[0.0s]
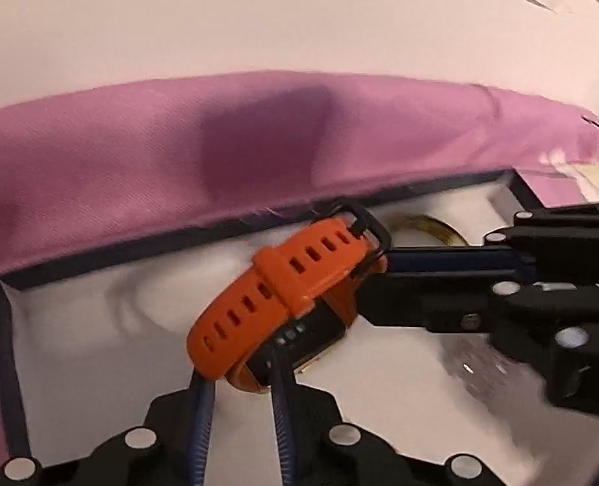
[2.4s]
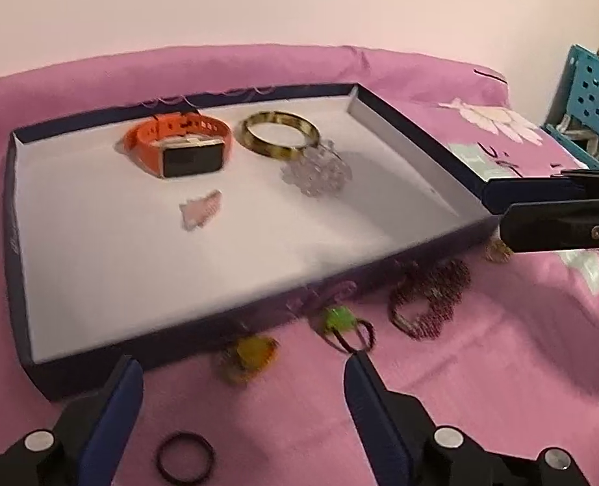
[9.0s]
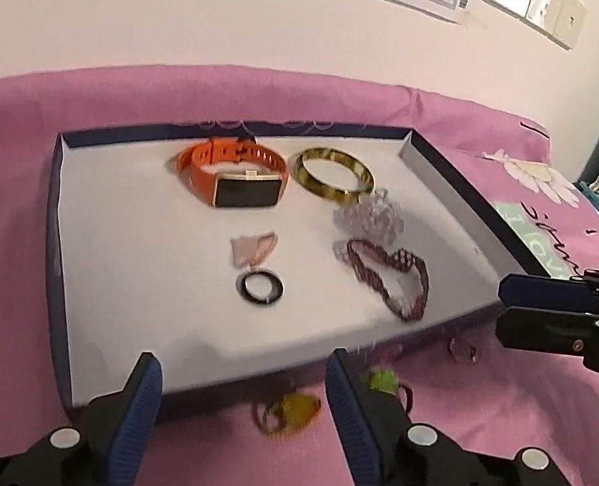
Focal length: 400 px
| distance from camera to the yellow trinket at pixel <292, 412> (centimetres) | 15.6 |
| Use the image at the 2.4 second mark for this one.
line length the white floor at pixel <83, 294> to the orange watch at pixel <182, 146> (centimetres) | 11.1 |
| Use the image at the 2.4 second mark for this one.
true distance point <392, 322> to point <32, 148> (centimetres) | 25.3 |
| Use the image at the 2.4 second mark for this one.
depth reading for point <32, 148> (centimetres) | 22.3 |
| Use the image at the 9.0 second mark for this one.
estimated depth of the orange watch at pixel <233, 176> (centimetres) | 23.3 |
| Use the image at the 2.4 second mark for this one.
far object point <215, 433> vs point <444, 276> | point <444, 276> |
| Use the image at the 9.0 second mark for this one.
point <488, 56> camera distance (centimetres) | 44.4 |
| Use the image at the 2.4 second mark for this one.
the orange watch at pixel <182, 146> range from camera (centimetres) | 23.4 |
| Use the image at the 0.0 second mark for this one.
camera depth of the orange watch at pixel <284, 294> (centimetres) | 9.5 |
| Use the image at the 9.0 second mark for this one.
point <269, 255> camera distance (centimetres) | 22.8 |
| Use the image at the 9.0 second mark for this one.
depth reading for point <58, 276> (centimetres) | 14.9 |
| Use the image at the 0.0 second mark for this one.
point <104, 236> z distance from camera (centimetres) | 19.8 |
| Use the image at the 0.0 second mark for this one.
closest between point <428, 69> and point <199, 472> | point <199, 472> |
